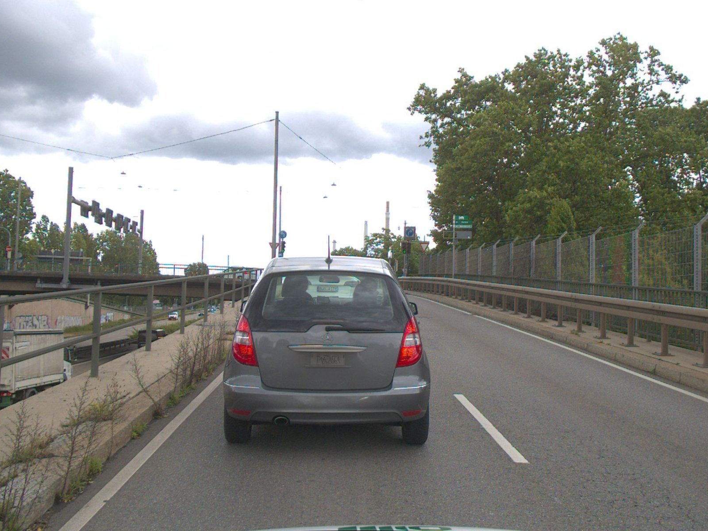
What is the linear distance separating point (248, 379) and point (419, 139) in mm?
39259

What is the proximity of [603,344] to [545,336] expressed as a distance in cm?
265

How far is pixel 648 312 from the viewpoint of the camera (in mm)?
12172

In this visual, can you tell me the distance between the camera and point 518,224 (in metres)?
32.4

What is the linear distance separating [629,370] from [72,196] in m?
51.3

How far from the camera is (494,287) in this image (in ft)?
77.0

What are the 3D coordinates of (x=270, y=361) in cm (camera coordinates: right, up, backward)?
(-67, -73, -573)

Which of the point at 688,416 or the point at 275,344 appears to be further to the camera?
the point at 688,416

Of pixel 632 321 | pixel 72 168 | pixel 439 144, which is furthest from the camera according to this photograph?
pixel 72 168

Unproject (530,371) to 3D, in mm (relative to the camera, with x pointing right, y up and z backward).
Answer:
(2638, -1504, -10691)

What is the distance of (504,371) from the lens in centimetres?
1051

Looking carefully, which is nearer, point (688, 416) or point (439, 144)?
point (688, 416)

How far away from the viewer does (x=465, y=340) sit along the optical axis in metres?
14.6

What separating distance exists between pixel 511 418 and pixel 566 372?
349 cm

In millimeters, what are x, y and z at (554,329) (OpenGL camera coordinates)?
(4462, -1358, -15866)

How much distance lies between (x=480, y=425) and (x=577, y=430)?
91 centimetres

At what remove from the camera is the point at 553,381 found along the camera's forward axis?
9.67 metres

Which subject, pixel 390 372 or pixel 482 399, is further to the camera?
pixel 482 399

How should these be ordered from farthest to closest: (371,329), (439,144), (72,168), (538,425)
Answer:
(72,168)
(439,144)
(538,425)
(371,329)

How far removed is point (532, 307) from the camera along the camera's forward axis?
21367 millimetres

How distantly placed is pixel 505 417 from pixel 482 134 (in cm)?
2965

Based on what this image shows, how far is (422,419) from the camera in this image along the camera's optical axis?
18.9 ft

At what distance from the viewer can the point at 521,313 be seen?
68.4 ft
